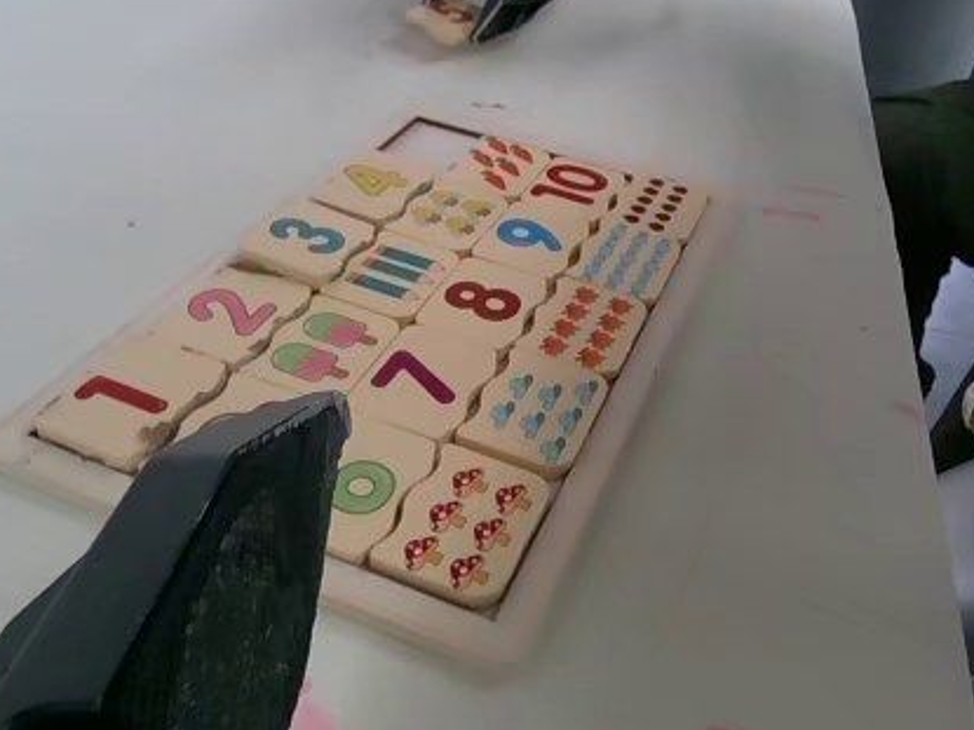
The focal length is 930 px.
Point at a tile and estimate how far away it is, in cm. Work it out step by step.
Pixel: (144, 383)
Edges: (76, 452), (186, 350)
Size in the image = √((186 − 76)² + (452 − 350)²) = 150 px
Actual size ≈ 3.6 cm
Depth = focal length × actual size / size in the image = 930 × 3.6 / 150 = 22.3 cm
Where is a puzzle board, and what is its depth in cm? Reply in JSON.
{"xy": [494, 299], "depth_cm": 25.8}
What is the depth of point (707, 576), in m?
0.20
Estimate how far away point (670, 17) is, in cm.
46.1
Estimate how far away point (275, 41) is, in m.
0.38
